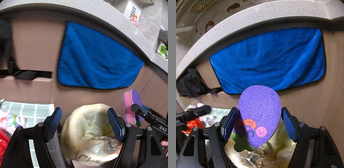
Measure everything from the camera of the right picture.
Input: How far from the camera would you say the blue towel at pixel (272, 58) is? (in cm) Roughly is fine. Tell me briefly.
Output: Estimated at 19 centimeters.
Input: Along the viewing direction, how far away is pixel (230, 104)? (in cm) Roughly is fine. Tell me briefly.
Output: About 33 centimeters.
Input: What's the distance to the open trash bag at pixel (285, 148) from the camera position? (in cm) Roughly is fine. Tell me briefly.
Output: About 15 centimeters.
Input: Is pixel (228, 45) or is the sponge at pixel (259, 111) the farther one from the camera? Answer in a sentence.
Output: Pixel (228, 45) is the more distant one.
Input: Tell me the distance between the camera and pixel (285, 31). (in cm) Roughly is fine. Tell me briefly.
Output: Somewhere near 15 centimeters.
Input: From pixel (232, 71), how far is the blue towel at pixel (272, 58)? (in cm) Roughly is fine. Answer in a sentence.
Output: They're about 13 centimeters apart.
